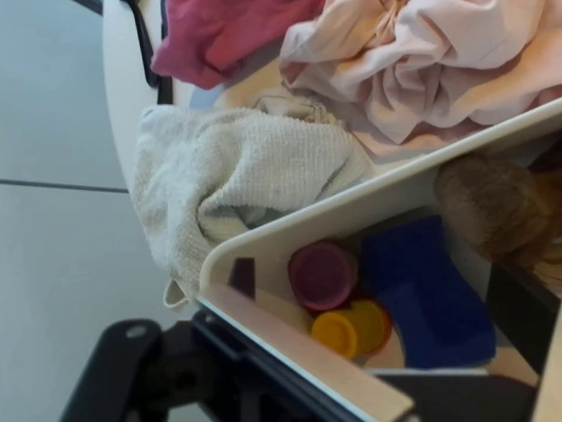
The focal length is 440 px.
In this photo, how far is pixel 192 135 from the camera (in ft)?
1.224

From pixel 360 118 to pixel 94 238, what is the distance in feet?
1.867

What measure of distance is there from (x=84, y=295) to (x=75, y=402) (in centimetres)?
64.6

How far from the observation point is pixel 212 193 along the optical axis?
0.357m

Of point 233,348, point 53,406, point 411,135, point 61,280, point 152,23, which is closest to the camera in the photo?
point 233,348

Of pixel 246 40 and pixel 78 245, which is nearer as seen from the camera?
pixel 246 40

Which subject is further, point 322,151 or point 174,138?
point 174,138

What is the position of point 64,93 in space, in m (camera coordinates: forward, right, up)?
(0.997, -0.487, 0.265)

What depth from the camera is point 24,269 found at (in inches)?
24.57

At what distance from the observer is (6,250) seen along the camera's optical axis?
622mm

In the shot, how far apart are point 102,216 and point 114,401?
79.4 cm

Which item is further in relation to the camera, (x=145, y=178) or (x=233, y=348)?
(x=145, y=178)

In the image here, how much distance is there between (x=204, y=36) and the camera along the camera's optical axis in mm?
390

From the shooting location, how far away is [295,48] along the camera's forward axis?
342 millimetres

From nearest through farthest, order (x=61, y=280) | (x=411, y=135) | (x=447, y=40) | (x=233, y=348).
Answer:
(x=233, y=348) < (x=447, y=40) < (x=411, y=135) < (x=61, y=280)

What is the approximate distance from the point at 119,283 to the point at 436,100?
23.48 inches

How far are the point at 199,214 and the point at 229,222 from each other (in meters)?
0.026

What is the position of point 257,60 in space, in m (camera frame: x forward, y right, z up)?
(0.419, -0.022, 0.144)

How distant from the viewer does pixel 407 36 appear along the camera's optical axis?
0.279m

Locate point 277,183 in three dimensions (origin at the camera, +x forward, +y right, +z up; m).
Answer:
(0.347, -0.003, 0.022)

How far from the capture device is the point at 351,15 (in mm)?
310

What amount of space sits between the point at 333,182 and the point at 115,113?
27.4 cm

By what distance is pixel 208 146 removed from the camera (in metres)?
0.357
